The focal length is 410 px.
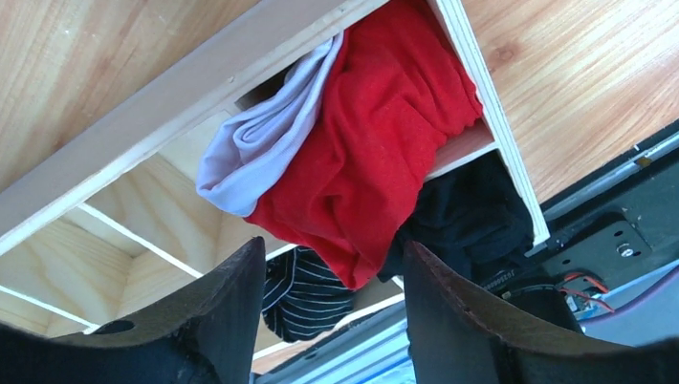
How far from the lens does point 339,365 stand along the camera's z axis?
0.416 meters

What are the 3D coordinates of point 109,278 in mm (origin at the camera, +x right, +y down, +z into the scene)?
(-137, 51, 242)

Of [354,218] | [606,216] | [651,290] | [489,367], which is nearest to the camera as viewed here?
[489,367]

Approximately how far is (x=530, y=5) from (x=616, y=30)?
4.9 cm

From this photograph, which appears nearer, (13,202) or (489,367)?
(489,367)

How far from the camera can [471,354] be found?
72 millimetres

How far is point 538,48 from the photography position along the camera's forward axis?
0.196m

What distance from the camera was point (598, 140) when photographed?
0.792ft

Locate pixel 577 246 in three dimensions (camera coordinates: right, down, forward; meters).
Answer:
(0.177, 0.041, 0.307)

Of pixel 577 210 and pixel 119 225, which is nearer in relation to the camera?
pixel 119 225

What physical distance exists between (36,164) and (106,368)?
0.211 m

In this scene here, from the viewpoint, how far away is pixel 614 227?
295mm

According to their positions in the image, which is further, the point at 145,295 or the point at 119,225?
the point at 145,295

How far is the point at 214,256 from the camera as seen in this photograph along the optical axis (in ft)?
0.691

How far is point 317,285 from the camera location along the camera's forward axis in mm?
204

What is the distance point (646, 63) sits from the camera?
0.208 m

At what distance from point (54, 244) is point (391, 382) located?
35.8 centimetres

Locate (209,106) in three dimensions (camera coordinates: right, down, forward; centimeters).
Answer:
(-4.3, -2.8, 13.7)

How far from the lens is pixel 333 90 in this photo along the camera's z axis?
0.431 ft

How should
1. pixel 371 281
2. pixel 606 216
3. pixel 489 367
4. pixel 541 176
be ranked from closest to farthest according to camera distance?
pixel 489 367
pixel 371 281
pixel 541 176
pixel 606 216

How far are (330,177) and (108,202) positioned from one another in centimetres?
10.2

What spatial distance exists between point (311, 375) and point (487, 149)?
34.6 cm
